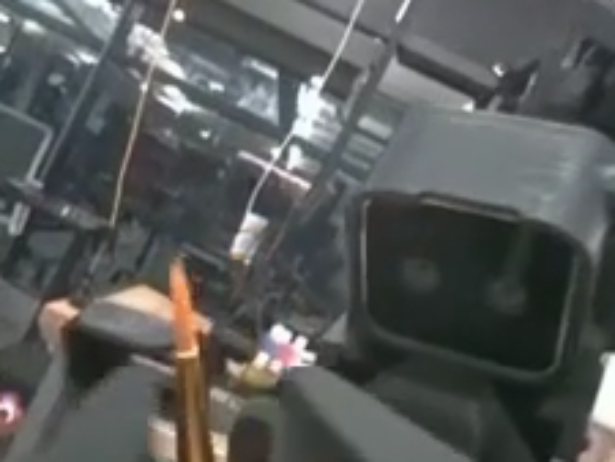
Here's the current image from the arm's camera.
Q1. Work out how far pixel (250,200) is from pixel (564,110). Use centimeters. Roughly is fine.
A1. The distance of pixel (250,200) from pixel (564,110) is about 432 cm.

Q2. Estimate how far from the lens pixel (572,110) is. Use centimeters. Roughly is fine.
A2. The camera is separated from pixel (572,110) by 23 cm.

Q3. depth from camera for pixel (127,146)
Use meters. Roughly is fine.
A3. Pixel (127,146) lies at roughly 4.46 m from the camera.

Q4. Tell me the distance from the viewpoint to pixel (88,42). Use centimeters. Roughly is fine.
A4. The z-distance from the camera to pixel (88,42) is 445 cm.

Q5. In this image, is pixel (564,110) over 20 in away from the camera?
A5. no

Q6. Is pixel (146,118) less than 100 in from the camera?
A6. no

